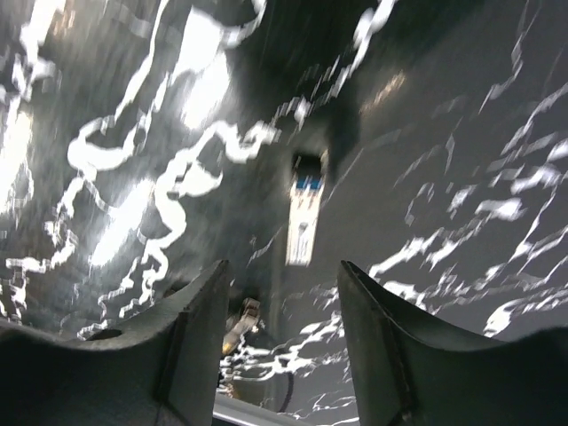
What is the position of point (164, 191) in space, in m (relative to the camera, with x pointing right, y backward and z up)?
(-0.060, -0.169, 0.012)

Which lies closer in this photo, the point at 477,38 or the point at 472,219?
the point at 477,38

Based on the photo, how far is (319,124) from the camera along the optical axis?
143 mm

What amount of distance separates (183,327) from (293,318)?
164 mm

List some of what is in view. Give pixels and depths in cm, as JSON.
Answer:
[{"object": "plug", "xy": [303, 222], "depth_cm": 16.8}, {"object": "marbled mat", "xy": [134, 177], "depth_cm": 16.4}]

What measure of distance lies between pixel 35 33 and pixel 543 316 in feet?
1.023

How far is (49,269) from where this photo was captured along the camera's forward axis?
0.696 ft

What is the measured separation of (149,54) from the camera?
127 millimetres

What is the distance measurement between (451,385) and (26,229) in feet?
0.717

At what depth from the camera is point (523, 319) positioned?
9.16 inches

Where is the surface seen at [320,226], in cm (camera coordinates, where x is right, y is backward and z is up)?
(1.7, -18.1, -0.5)

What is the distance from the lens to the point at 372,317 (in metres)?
0.088

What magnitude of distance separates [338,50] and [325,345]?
210 millimetres

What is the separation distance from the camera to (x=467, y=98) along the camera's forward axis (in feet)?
0.440

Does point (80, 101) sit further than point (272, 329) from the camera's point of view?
No

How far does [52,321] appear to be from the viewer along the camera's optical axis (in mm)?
252

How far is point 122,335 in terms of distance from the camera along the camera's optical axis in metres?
0.068

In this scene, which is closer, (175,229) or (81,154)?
(81,154)
